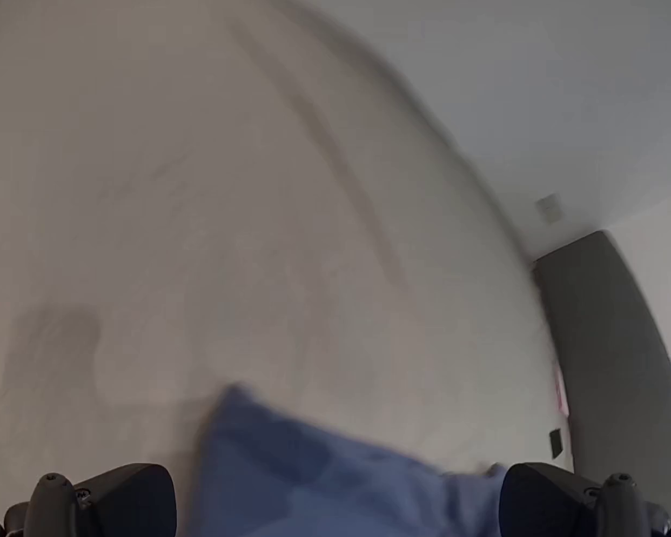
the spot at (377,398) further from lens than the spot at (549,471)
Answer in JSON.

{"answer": true}

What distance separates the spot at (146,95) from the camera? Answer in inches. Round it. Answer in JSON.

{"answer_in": 9}

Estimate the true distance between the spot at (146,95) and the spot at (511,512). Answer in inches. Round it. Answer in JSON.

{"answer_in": 14}

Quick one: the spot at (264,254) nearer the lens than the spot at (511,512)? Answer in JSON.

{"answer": false}

